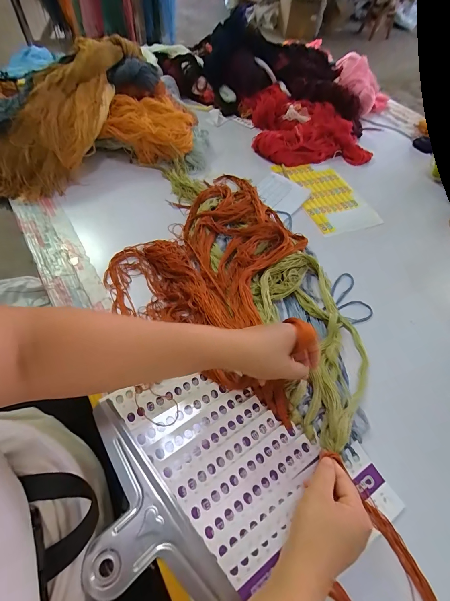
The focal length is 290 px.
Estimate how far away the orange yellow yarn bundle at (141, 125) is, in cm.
68.7
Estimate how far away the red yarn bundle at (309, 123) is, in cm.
80.2
